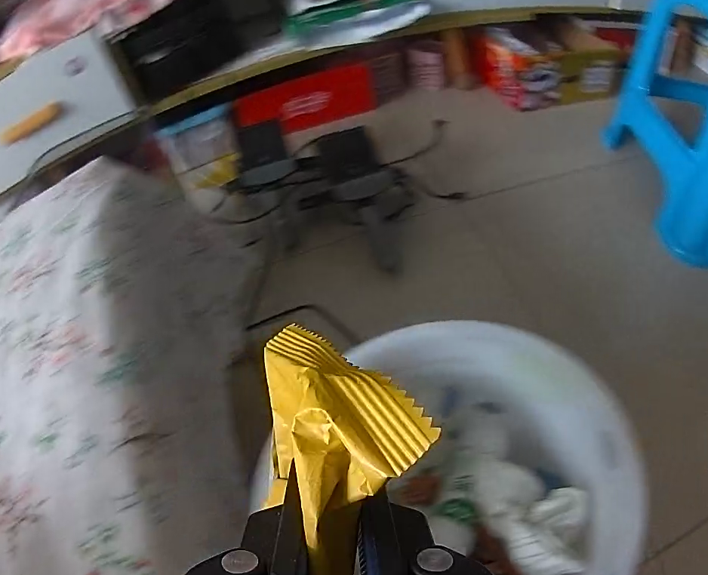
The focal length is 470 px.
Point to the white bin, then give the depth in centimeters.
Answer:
(598, 397), 20.4 centimeters

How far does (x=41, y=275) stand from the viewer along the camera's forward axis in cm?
32.3

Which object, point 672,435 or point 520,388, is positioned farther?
point 672,435

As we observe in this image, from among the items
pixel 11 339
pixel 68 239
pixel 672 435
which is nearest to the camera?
pixel 11 339

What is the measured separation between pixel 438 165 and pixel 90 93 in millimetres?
630

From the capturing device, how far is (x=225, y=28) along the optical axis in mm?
711

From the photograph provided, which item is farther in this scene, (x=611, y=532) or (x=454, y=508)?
(x=454, y=508)

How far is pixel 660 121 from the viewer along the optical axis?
0.622 meters

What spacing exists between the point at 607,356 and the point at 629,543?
447mm

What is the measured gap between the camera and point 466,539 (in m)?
0.256

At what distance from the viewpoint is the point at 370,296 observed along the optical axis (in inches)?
26.00

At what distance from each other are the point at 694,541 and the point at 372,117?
940 millimetres

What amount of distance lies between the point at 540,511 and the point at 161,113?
2.824ft

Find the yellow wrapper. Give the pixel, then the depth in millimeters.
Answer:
(326,465), 85 millimeters

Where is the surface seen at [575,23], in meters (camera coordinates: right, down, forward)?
(0.542, -0.670, 0.923)

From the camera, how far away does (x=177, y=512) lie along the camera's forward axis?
210 millimetres

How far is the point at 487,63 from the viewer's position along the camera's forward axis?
92.4 centimetres

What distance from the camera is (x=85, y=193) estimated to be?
380 mm

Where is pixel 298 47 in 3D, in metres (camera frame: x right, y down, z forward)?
(-0.094, -0.435, 0.756)
